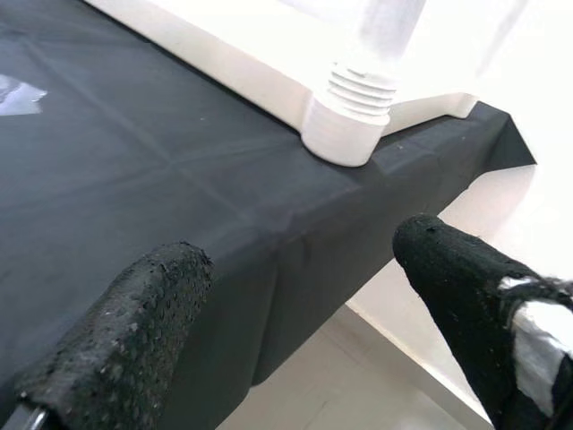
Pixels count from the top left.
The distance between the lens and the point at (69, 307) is eleven centimetres.
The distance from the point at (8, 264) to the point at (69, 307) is three centimetres.
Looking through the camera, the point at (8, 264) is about twelve centimetres away.
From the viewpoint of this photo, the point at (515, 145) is sixty-one centimetres away.
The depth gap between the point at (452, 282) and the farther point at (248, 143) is seventeen centimetres.
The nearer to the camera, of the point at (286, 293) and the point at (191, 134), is the point at (286, 293).
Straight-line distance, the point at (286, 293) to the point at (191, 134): twelve centimetres.
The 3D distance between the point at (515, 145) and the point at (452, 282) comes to sixty-five centimetres.
